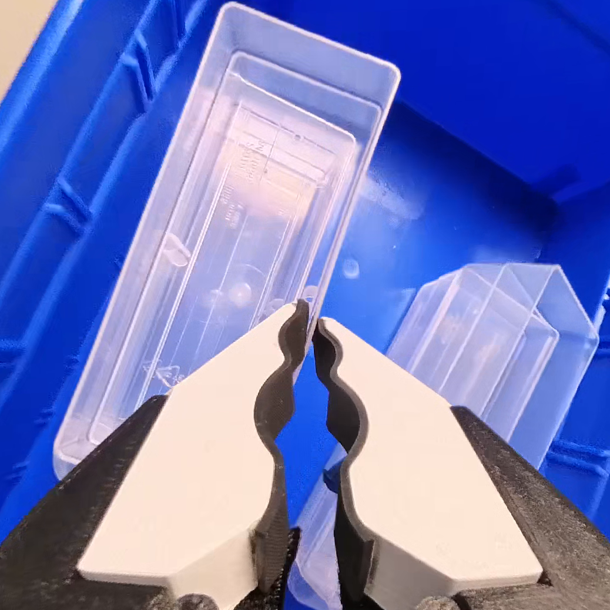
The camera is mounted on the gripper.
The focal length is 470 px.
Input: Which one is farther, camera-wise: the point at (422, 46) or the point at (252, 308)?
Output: point at (422, 46)
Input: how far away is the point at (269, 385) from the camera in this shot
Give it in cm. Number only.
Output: 10
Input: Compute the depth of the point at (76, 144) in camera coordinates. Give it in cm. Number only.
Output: 13
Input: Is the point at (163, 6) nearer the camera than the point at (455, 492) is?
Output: No
